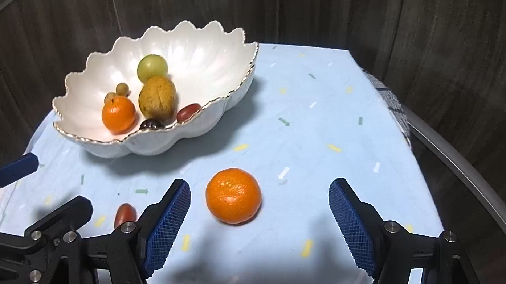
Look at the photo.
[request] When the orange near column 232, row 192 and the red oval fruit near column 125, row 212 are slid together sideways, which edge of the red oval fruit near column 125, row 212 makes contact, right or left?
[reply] Right
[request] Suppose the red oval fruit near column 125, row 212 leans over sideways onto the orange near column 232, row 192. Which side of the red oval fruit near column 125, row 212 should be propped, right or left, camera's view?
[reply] Right
